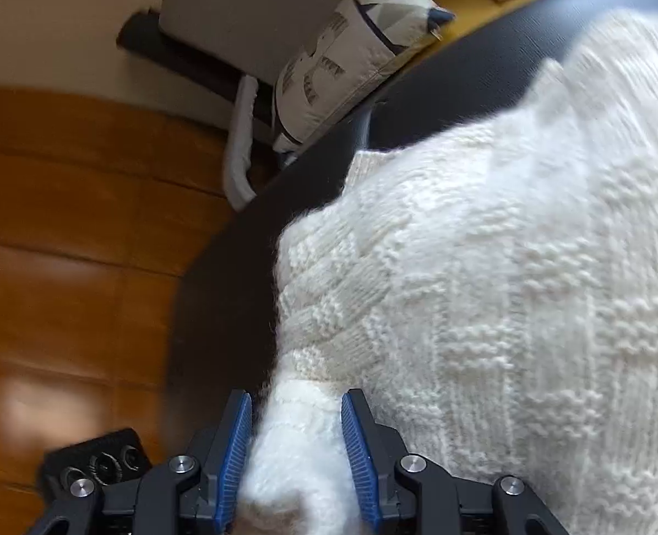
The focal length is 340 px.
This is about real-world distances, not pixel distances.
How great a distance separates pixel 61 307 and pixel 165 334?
37.8 centimetres

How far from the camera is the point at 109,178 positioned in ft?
3.51

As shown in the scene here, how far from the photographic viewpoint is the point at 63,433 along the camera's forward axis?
0.70 meters

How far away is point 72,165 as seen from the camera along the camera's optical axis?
990mm

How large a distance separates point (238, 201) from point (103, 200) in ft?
2.28

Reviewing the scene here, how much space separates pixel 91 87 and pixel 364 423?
1.62 m

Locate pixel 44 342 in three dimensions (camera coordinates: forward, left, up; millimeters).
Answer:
(769, 883, -205)

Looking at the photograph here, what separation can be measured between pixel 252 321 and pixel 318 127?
1.478 ft

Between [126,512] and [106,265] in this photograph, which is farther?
[106,265]

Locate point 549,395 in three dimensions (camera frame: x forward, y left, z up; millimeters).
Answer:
(69, -58, -30)

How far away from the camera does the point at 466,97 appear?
0.616 ft

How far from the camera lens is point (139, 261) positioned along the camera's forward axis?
104.9 centimetres

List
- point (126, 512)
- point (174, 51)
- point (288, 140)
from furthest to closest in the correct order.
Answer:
point (174, 51) > point (288, 140) > point (126, 512)

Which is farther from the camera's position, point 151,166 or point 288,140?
point 151,166

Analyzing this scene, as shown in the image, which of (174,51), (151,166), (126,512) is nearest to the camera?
(126,512)

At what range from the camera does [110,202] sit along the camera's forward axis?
1046mm

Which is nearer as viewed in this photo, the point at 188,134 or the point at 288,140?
the point at 288,140

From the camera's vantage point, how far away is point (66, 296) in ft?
2.82

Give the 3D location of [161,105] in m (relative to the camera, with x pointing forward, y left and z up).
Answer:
(1.250, 0.703, 0.743)

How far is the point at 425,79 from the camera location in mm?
222

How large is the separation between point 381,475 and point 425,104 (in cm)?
23.1

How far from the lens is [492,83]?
0.556 feet

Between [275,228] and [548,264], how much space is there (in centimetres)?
33.3
